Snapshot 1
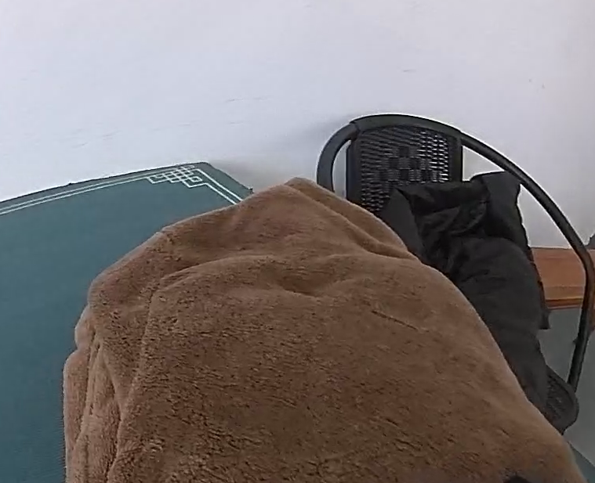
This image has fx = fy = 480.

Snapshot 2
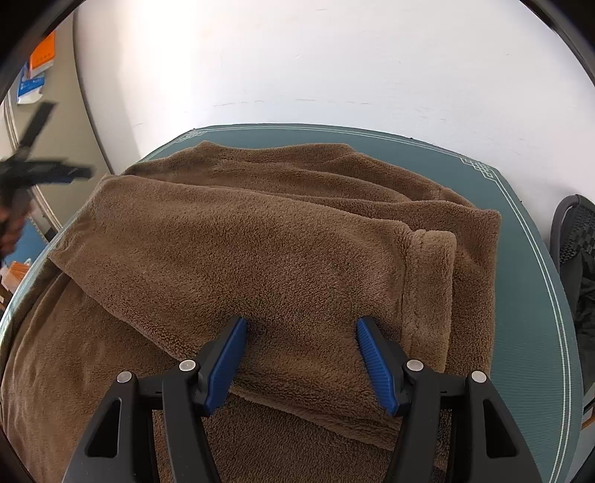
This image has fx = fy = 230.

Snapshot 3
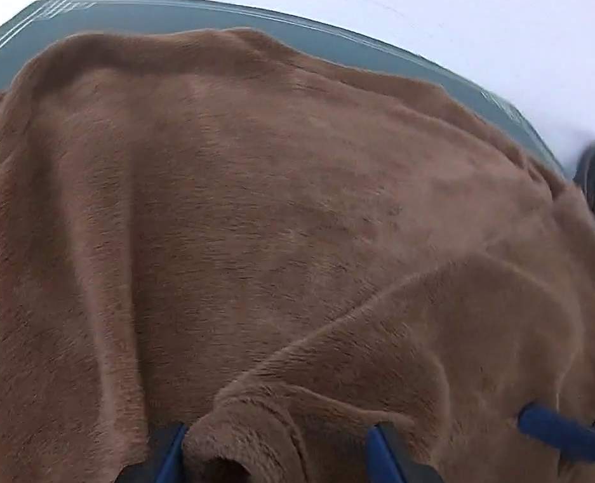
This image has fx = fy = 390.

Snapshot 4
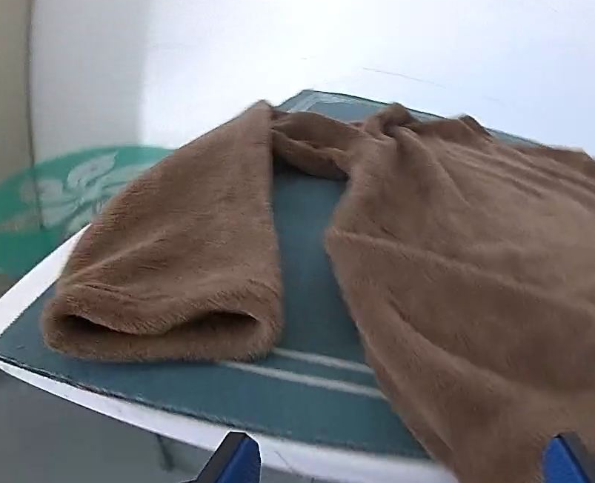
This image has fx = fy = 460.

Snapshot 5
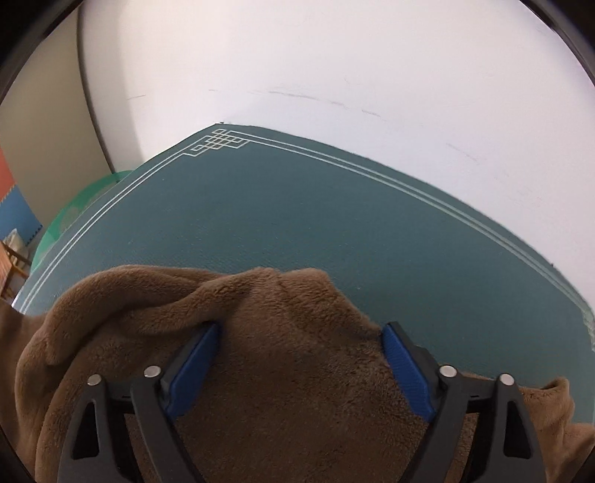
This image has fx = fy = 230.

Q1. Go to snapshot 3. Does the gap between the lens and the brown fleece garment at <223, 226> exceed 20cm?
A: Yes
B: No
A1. B: No

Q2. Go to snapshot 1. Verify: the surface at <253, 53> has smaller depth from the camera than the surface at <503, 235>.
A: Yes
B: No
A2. A: Yes

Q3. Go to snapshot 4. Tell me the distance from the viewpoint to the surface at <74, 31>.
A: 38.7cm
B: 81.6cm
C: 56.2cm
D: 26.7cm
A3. B: 81.6cm

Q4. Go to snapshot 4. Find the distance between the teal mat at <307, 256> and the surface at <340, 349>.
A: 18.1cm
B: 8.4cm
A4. B: 8.4cm

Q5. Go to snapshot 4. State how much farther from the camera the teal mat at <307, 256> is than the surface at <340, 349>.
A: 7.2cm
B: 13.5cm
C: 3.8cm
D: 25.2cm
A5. A: 7.2cm

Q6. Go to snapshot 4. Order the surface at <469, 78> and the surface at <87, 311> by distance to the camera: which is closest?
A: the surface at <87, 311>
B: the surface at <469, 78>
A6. A: the surface at <87, 311>

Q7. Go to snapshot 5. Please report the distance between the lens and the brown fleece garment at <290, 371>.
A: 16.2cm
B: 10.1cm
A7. B: 10.1cm

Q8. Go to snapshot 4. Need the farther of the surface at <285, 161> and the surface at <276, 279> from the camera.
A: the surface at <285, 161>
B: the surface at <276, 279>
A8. A: the surface at <285, 161>

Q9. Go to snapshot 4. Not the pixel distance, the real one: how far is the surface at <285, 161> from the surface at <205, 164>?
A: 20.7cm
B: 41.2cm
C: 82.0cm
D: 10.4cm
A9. D: 10.4cm

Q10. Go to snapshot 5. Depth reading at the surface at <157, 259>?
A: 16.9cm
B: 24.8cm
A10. A: 16.9cm

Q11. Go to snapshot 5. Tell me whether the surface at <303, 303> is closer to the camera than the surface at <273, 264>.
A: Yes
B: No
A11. A: Yes

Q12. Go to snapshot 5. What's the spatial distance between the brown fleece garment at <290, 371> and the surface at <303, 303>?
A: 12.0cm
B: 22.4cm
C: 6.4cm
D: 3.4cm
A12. D: 3.4cm

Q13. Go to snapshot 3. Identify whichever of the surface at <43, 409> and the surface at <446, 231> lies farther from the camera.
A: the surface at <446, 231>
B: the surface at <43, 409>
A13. A: the surface at <446, 231>

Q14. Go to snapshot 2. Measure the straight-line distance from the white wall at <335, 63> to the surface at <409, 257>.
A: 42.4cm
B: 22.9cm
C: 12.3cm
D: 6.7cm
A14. A: 42.4cm

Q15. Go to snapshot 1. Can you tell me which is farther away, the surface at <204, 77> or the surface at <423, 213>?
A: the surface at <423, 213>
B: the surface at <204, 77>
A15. A: the surface at <423, 213>

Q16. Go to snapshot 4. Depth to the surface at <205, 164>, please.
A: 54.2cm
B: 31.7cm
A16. B: 31.7cm

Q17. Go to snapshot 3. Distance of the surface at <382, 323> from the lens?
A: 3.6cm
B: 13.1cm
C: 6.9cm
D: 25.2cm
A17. B: 13.1cm

